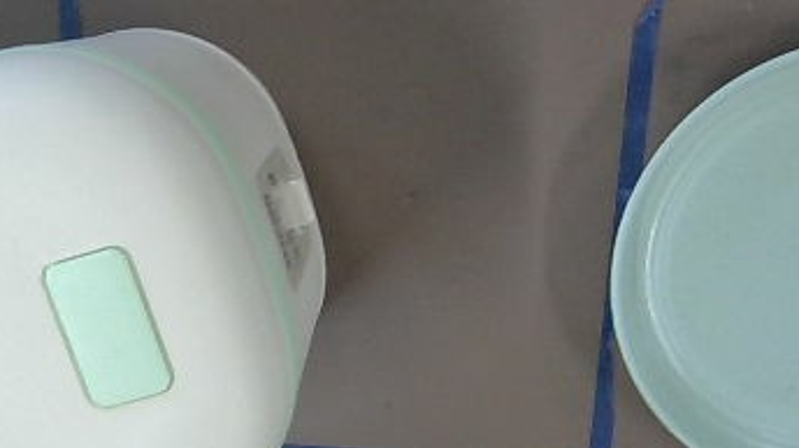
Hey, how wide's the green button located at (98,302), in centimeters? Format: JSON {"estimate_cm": 2.5}
